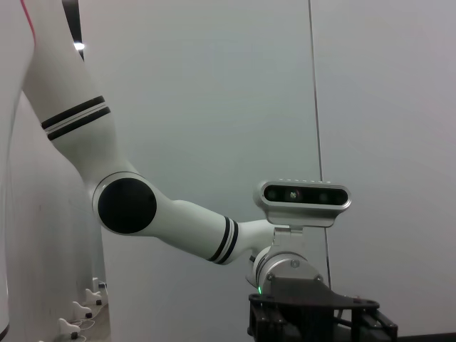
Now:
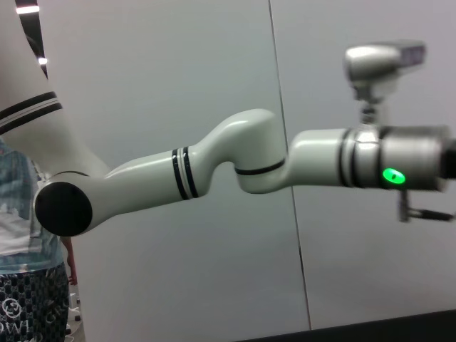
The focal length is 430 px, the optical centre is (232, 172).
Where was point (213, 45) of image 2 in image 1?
[250, 50]
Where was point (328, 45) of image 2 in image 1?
[368, 53]
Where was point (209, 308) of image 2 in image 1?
[233, 313]
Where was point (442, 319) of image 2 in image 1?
out of view
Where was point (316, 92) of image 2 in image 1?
[353, 101]
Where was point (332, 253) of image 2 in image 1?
[360, 266]
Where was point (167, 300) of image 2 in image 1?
[192, 302]
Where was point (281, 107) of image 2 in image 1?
[316, 116]
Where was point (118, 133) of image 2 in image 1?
[152, 135]
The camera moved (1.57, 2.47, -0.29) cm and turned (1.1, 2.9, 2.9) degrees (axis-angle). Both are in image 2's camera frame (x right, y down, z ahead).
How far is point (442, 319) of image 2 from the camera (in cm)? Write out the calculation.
Match in image 1: out of view, so can't triangulate
Depth ≈ 73.4 cm
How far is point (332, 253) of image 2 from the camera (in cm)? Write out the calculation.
Match in image 1: (360, 266)
Lens distortion: small
With the camera's turn undone = (360, 266) rotated by (-1.1, -2.9, -2.9) degrees = (342, 267)
Disparity in y = 267 - 253 = 14 px
Pixels from centre = 267 - 172 = 95 px
Depth = (focal length · move down - pixels from centre · move ahead) / disparity = (430 · 2.47 - 95 · (-0.29)) / 14 = (1062.1 - (-27.55)) / 14 = 1089.65 / 14 = 77.8 cm
